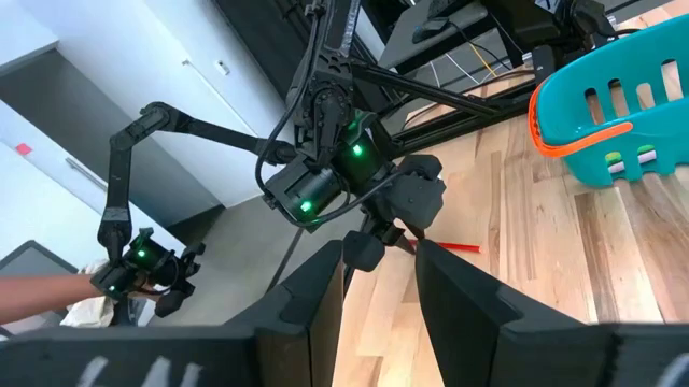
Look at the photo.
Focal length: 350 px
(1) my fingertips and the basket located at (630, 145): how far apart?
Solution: 36.4 centimeters
